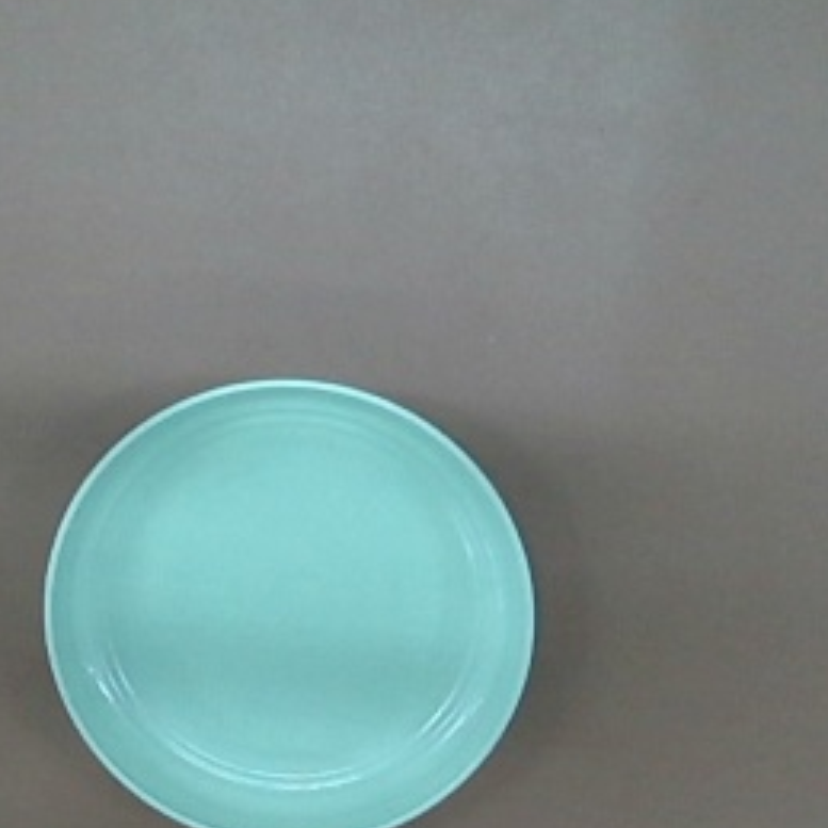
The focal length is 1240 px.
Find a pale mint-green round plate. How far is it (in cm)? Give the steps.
Position in the image: (292, 615)
Endpoints: (46, 615), (532, 615)
Size in pixels = 532 - 46 = 486 px
True size ~ 19.7 cm
Depth = focal length * true size / size in pixels = 1240 * 19.7 / 486 = 50.3 cm
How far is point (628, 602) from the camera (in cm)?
51.8
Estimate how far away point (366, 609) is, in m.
0.52
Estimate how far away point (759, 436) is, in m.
0.50
